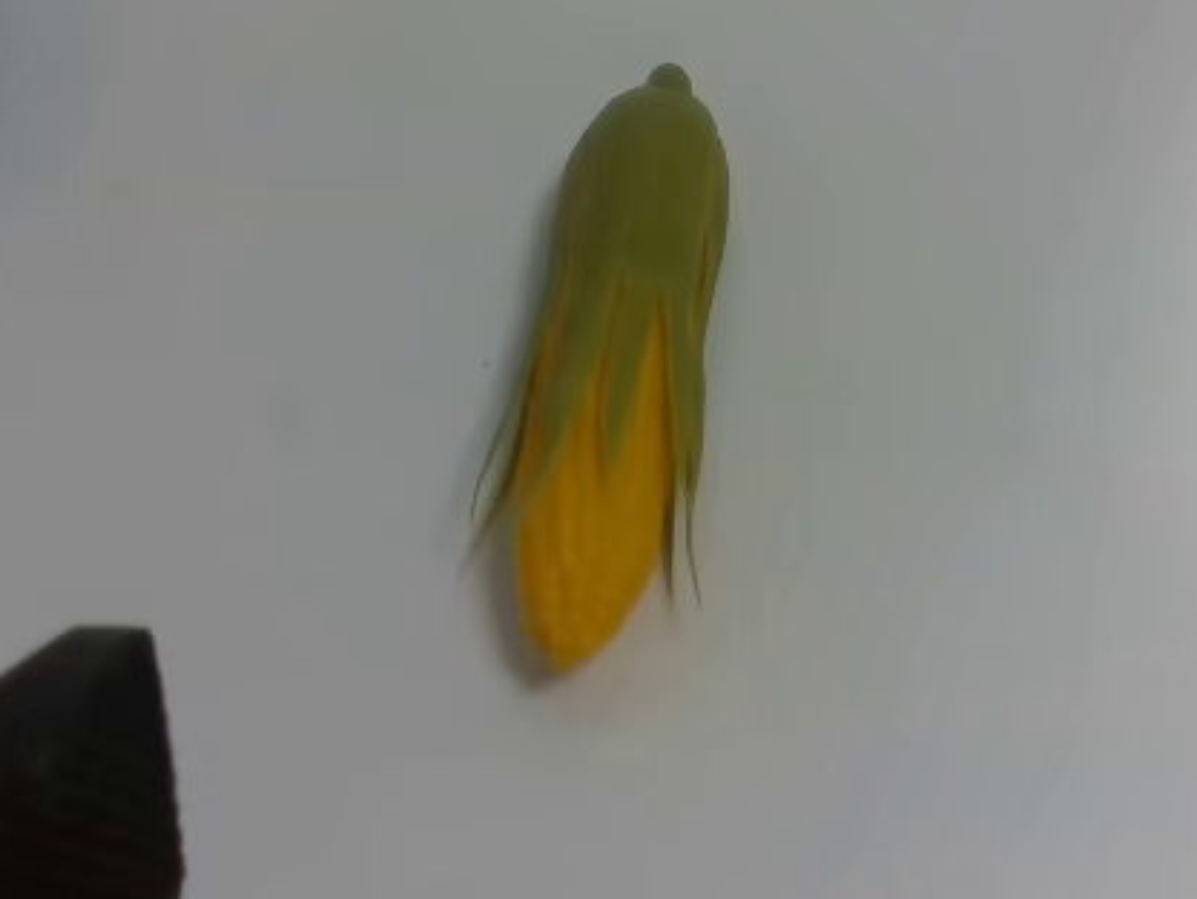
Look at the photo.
Input: How wide is the corn at (615, 383) where the fingers would close on it? I need it in centimeters.
Output: Roughly 4.8 cm.
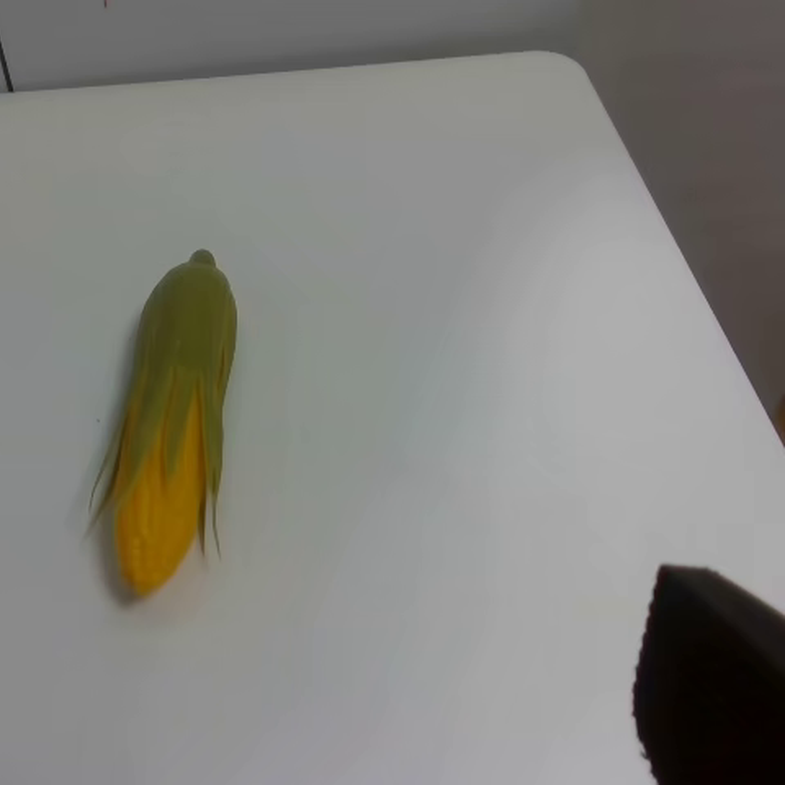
Input: How wide is the corn cob at (174, 426) where the fingers would close on it? I need it in centimeters.
Output: Roughly 4.9 cm.
